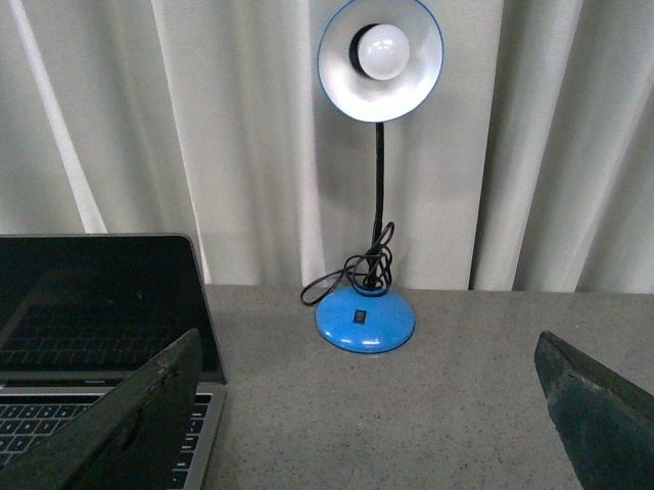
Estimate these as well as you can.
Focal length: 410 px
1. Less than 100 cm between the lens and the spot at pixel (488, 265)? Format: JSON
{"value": true}
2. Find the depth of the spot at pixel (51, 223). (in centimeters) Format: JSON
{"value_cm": 65.3}
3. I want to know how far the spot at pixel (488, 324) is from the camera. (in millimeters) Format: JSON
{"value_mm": 580}
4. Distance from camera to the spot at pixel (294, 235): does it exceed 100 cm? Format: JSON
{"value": false}
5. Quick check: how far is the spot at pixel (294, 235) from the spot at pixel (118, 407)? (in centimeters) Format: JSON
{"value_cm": 58.2}
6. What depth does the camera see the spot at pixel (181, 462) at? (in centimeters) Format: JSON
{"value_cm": 38.8}
